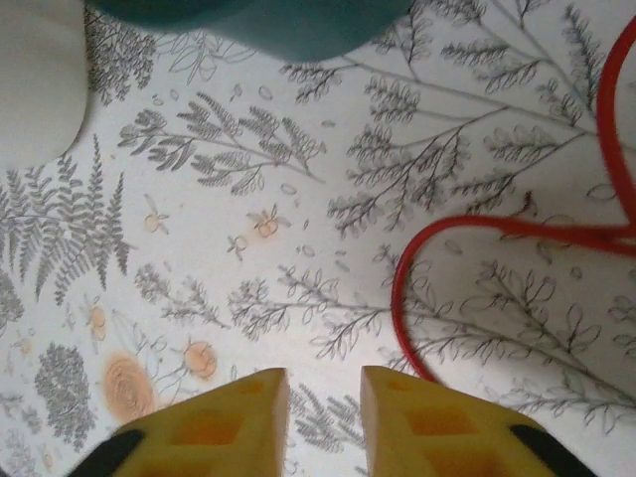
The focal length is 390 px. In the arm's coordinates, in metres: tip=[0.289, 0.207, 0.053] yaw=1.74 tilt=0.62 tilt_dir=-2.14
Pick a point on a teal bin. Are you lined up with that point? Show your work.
Teal bin: at (292, 30)
Going straight down, the gripper lands at: (382, 340)
Gap right in the image ~ -0.007 m
Gap up in the image ~ 0.086 m
Image right, in the arm's axes = (cos(yaw), sin(yaw)) = (cos(1.74), sin(1.74)) = (-0.168, 0.986)
Image up, in the arm's axes = (-sin(yaw), cos(yaw)) = (-0.986, -0.168)
Move = gap right * image right + gap up * image up = -0.007 * (-0.168, 0.986) + 0.086 * (-0.986, -0.168) = (-0.084, -0.021) m
Goal = tip + move = (0.289, 0.207) + (-0.084, -0.021) = (0.205, 0.186) m
Length of the move = sqrt((-0.084)**2 + (-0.021)**2) = 0.087 m
Lined up (within 0.02 m)? 0.087 >= 0.02, so no
